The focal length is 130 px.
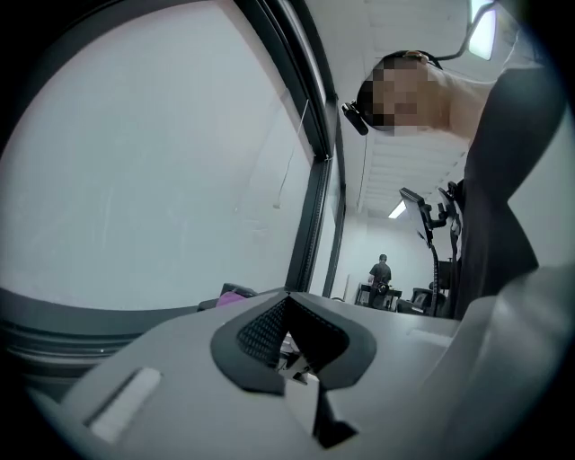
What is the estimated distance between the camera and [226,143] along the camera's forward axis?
259mm

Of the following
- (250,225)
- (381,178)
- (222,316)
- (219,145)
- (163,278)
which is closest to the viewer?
(222,316)

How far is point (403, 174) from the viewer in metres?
1.974

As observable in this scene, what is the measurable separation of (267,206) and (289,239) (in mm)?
248

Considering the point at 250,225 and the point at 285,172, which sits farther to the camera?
the point at 285,172

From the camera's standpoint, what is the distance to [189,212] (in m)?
0.218

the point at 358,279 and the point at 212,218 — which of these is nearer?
the point at 212,218

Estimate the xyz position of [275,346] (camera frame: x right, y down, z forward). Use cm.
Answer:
(-0.8, 8.5, 8.0)

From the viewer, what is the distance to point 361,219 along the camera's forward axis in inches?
141.07

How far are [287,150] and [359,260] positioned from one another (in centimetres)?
368.6

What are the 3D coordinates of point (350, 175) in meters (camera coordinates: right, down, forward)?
(1.197, -0.995, 2.304)

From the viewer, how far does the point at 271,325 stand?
3.15 inches

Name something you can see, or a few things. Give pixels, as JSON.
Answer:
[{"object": "distant person", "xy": [382, 270]}, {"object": "cloth", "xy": [225, 300]}]

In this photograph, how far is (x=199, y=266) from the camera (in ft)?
0.810

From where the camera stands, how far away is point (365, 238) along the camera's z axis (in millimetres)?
3450

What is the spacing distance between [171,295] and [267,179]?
39.3 centimetres

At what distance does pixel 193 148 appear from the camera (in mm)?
198

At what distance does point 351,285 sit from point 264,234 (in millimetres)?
3698
